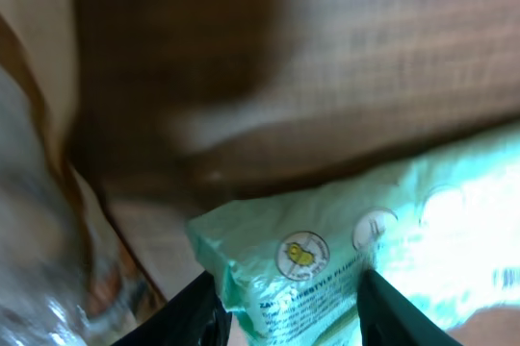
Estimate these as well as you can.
Before approaching the green packet at 452,219, how far must I move horizontally and vertically to be lined up (centimetres)?
right by 5.0 centimetres, up by 1.7 centimetres
How much reach is still needed along the approach axis to get level with the green packet at 452,219 (centimetres)?
1.0 centimetres
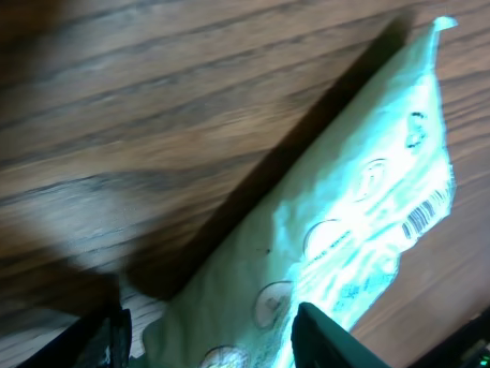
Before approaching the green packet at 313,250, how far must I move horizontally and vertically to be lined up (centimetres)?
right by 2.8 centimetres, up by 2.2 centimetres
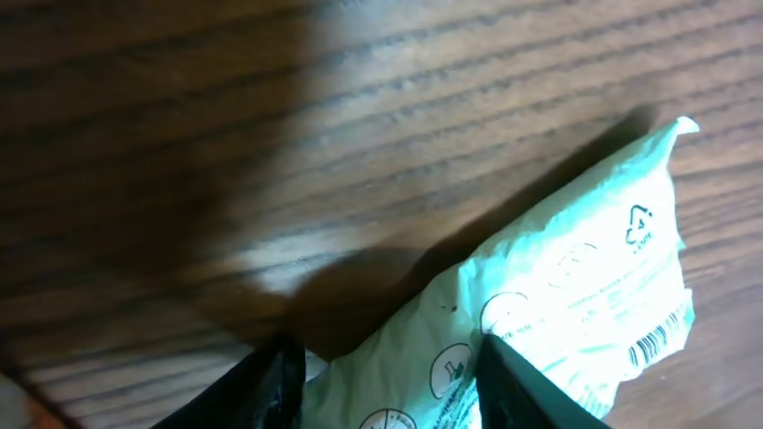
Before approaching the green packet at 568,285, how far must I move horizontally and vertically to be lined up (centimetres)?
right by 4.6 centimetres, up by 1.6 centimetres
